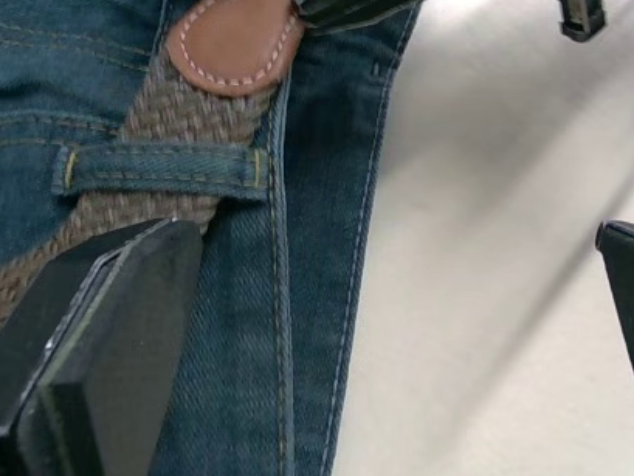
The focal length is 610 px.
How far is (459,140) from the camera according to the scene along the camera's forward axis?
22.9cm

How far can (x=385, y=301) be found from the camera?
200 millimetres

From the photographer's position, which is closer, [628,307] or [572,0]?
[628,307]

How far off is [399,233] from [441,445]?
0.228ft

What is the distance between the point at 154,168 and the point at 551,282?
0.477 ft

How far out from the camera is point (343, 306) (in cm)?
18.5

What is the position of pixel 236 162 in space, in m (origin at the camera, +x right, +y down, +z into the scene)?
(-0.019, -0.018, 0.147)

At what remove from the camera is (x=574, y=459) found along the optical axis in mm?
197

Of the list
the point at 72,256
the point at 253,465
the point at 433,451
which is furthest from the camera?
the point at 433,451

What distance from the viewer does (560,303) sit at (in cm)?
21.5

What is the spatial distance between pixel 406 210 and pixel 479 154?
4.1 centimetres

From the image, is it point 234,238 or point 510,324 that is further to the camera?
point 510,324

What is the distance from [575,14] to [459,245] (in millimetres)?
85

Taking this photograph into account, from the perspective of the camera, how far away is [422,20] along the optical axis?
0.24 metres

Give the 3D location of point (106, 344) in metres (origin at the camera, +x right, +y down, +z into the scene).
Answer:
(-0.022, 0.011, 0.067)

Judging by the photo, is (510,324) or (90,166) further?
(510,324)

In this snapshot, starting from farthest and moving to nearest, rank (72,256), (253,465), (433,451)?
(433,451), (253,465), (72,256)

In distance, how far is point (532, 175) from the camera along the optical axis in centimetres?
23.1

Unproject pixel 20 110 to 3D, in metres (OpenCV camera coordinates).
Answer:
(-0.087, -0.037, 0.183)

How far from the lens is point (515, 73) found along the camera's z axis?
9.69 inches

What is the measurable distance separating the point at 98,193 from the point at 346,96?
0.09 meters

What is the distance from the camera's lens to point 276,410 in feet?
0.49

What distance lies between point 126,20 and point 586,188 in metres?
0.18
